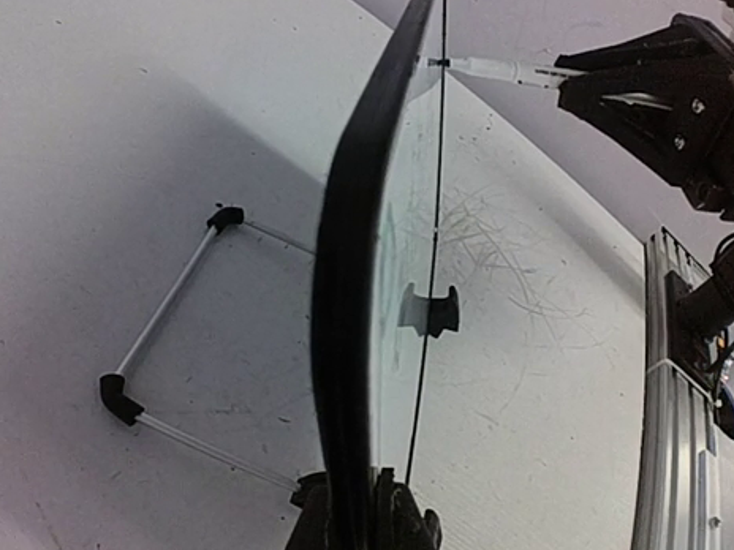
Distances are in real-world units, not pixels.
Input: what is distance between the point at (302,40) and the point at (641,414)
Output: 0.519m
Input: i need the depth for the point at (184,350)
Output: 0.263m
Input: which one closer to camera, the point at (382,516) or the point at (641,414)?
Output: the point at (382,516)
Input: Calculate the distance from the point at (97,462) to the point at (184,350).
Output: 0.077m
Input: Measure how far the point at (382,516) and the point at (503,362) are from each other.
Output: 0.325m
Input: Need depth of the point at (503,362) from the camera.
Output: 0.390m
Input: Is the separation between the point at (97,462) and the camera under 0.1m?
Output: no
